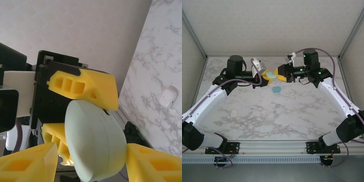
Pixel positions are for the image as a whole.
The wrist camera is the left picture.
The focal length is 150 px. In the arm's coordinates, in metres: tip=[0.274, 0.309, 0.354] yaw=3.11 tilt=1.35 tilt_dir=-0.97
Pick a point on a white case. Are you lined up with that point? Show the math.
White case: pixel (169, 97)
Going straight down, the gripper lands at: (91, 148)
Gap right in the picture ≈ -0.210 m (as if seen from straight overhead; perspective puts the point's pixel right of the landing spot)
Gap up in the picture ≈ 0.173 m
Picture right, in the arm's axes = (cos(yaw), sin(yaw)) = (cos(3.11), sin(3.11)) = (-1.000, 0.032)
Picture up, in the arm's axes = (-sin(yaw), cos(yaw)) = (-0.032, -1.000)
Move = gap right × picture right + gap up × picture up = -0.210 × (-1.000, 0.032) + 0.173 × (-0.032, -1.000) = (0.204, -0.180) m
Goal = tip + move = (0.274, 0.309) + (0.204, -0.180) = (0.478, 0.129) m
Distance to move = √(0.204² + (-0.180)²) = 0.272 m
Lined up (within 0.02 m)? 0.272 ≥ 0.02, so no
